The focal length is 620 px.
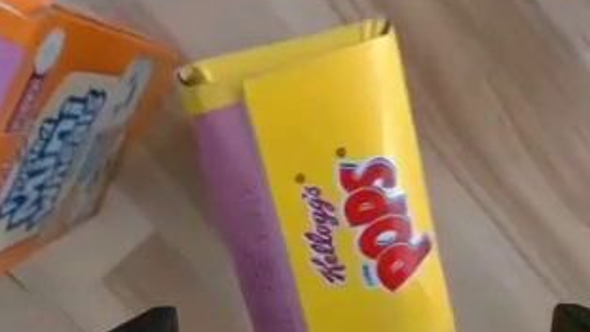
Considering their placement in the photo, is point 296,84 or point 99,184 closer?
point 296,84

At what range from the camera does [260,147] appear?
0.360 ft

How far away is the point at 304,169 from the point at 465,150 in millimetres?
142

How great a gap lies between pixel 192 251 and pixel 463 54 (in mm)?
128

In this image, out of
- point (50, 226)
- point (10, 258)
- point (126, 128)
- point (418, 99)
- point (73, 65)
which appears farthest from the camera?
point (418, 99)

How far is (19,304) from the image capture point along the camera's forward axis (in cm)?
24.3

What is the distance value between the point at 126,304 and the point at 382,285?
0.16 m

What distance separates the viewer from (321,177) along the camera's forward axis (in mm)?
110

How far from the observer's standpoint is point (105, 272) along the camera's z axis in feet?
0.79

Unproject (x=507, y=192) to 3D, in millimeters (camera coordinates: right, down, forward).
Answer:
(83, 11, 237)

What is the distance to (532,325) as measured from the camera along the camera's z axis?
24.3cm

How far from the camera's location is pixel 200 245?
241 millimetres

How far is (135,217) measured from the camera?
0.786ft

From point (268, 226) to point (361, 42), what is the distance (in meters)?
0.04

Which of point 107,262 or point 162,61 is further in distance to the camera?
point 107,262

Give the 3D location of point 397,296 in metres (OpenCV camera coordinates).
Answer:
(0.019, 0.024, 0.111)

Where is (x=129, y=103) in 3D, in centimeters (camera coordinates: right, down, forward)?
(-5.3, -2.0, 20.2)

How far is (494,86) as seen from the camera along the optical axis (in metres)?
0.23

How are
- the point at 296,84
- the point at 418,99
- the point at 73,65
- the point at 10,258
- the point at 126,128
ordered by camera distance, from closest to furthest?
the point at 296,84 → the point at 73,65 → the point at 10,258 → the point at 126,128 → the point at 418,99

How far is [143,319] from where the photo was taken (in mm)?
99

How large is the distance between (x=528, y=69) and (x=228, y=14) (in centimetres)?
11.4

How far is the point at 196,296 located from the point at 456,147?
11.8 centimetres

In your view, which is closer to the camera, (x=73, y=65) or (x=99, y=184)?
(x=73, y=65)
